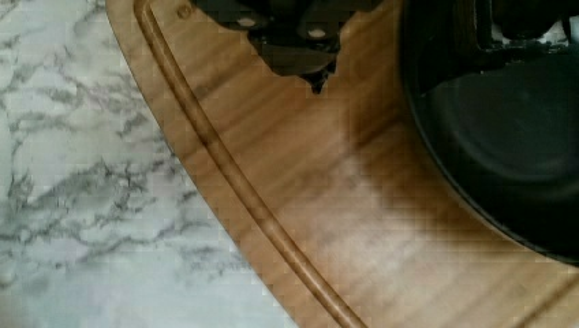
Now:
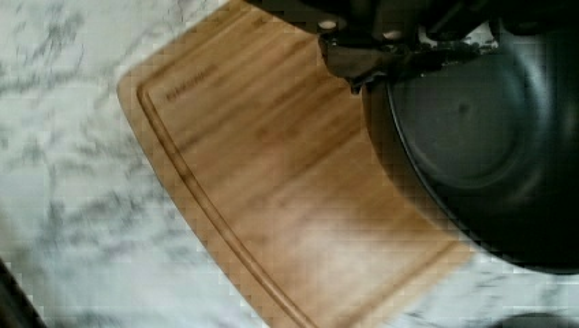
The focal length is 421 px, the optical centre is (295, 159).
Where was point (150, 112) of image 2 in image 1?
[152, 34]
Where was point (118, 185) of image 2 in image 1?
[108, 150]
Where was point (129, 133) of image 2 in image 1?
[123, 70]
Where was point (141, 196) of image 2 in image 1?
[143, 170]
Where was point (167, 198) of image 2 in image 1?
[180, 172]
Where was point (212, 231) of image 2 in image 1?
[249, 223]
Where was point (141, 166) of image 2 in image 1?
[140, 118]
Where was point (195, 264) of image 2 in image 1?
[224, 272]
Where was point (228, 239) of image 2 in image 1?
[272, 235]
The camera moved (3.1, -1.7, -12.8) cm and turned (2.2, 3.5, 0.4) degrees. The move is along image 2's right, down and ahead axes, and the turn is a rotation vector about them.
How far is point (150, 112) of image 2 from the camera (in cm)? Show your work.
Match in image 1: (152, 34)
Lens distortion: small
Without the rotation = (152, 34) rotated by (-2.2, -3.5, -0.4) degrees = (124, 50)
Shift in y = 50 - 112 = -62 px
Pixels from centre = 50 - 159 = -109 px
Depth = (focal length * move down - pixels from centre * move ahead) / shift = (421 * (-1.7) - (-109) * (-12.8)) / (-62) = (-715.7 - 1395.2) / (-62) = -2110.9 / (-62) = 34.0 cm
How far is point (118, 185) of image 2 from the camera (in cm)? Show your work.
Match in image 1: (108, 150)
Lens distortion: small
Without the rotation = (108, 150) rotated by (-2.2, -3.5, -0.4) degrees = (76, 168)
Shift in x = 76 - 118 = -42 px
Pixels from centre = 76 - 295 = -219 px
Depth = (focal length * move right - pixels from centre * move ahead) / shift = (421 * 3.1 - (-219) * (-12.8)) / (-42) = (1305.1 - 2803.2) / (-42) = -1498.1 / (-42) = 35.7 cm
